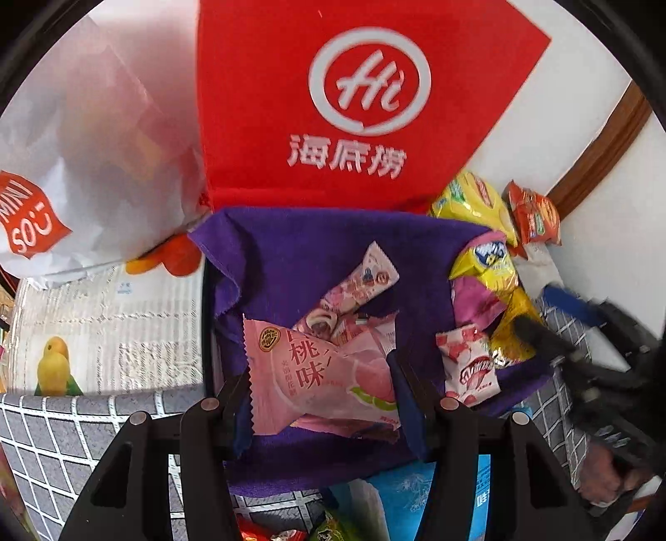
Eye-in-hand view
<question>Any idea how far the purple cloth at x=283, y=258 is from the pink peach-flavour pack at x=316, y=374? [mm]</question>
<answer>About 146 mm, straight-line.</answer>
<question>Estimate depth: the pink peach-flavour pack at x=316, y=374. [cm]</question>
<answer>That's 9.3 cm.</answer>
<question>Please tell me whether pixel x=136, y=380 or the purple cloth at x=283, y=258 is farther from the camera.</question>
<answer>Probably the purple cloth at x=283, y=258.</answer>
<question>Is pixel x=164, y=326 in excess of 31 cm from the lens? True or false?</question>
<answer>False</answer>
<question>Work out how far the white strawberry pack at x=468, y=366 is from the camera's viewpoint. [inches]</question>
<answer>Close to 7.4 in.</answer>
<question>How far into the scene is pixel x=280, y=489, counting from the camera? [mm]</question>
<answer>Maybe 112 mm.</answer>
